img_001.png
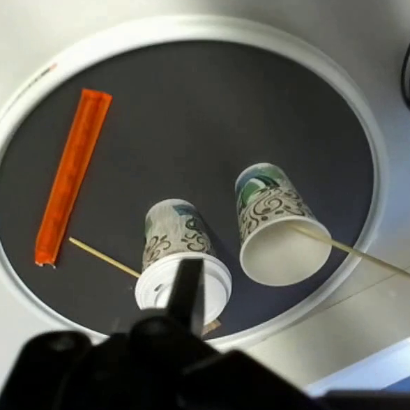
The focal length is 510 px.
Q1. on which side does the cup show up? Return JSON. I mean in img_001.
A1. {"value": "right"}

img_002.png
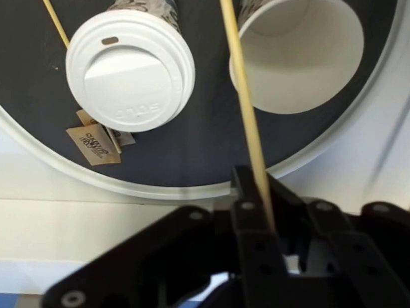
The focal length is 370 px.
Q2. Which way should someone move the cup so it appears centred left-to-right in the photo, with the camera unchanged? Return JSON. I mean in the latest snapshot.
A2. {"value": "left"}

